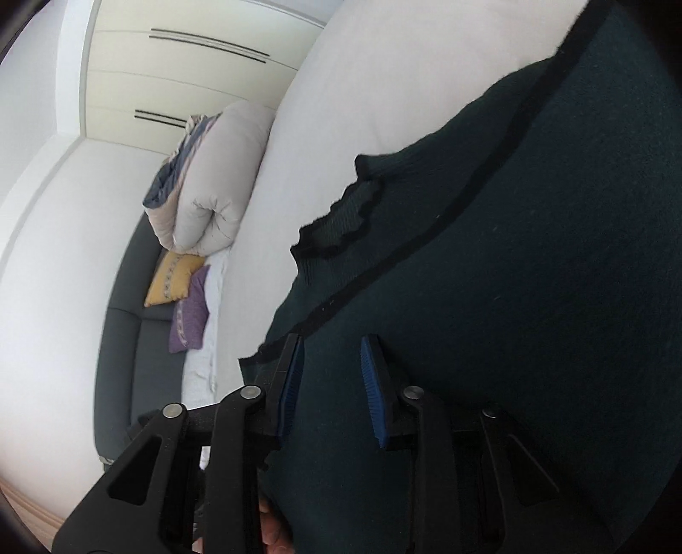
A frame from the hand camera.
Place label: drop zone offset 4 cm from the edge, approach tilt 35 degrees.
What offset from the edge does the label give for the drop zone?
The label gives an offset of 4 cm from the edge.
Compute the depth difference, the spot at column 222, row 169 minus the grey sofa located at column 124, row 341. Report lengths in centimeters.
-29.7 centimeters
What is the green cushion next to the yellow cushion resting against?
That cushion is purple, not green.
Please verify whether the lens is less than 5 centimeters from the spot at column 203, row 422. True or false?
False
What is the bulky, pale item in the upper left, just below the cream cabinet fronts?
It is a folded duvet or thick quilt.
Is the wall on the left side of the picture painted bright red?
No, the wall on the left is white.
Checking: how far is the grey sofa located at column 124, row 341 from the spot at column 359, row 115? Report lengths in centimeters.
183.2 centimeters
